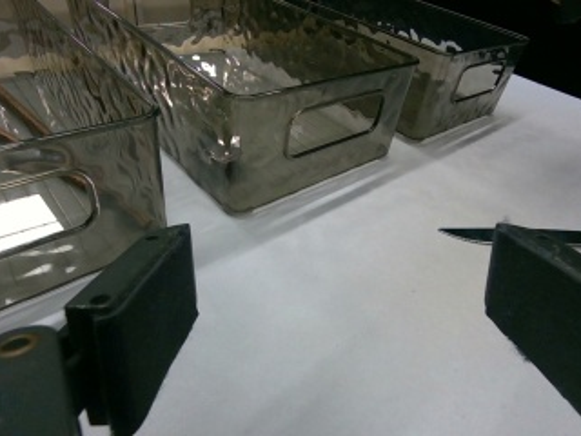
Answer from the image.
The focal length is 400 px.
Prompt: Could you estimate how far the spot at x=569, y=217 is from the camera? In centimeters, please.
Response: It's roughly 28 centimeters from the lens.

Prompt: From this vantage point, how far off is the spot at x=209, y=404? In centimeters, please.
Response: About 15 centimeters.

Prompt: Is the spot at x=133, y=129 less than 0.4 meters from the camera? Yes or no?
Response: Yes

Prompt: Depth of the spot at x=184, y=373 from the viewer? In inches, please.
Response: I'd estimate 6 inches.

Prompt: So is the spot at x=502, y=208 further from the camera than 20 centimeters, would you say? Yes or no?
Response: Yes

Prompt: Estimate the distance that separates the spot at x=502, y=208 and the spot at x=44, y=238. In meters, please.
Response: Roughly 0.28 meters in a straight line.

